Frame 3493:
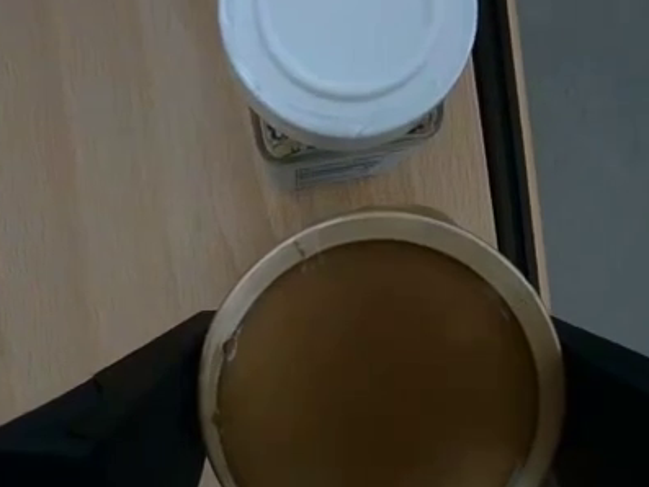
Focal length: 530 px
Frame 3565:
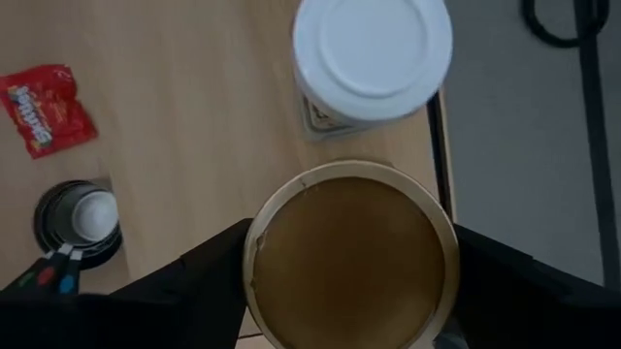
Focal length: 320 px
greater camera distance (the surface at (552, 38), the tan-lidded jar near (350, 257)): surface at (552, 38)
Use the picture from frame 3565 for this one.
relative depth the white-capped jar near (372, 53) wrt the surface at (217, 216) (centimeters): -10.6
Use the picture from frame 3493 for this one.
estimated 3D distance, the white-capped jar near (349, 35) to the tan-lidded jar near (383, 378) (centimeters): 5.7
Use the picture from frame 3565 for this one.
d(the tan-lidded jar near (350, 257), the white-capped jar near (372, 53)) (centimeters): 5.5
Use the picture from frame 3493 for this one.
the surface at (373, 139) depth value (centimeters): 9.5
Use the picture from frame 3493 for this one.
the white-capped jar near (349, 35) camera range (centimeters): 8.9
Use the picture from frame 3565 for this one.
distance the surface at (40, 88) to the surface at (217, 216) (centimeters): 26.7
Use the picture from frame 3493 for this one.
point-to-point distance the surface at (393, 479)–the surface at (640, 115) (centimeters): 128.8
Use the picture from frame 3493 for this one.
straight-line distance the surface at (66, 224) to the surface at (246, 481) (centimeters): 14.4
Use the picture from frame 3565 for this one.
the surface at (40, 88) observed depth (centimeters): 30.9
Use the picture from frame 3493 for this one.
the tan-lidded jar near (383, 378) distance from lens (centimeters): 8.3
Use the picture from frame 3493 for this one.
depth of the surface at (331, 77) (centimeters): 8.9
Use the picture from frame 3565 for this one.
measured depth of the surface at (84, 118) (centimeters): 32.1
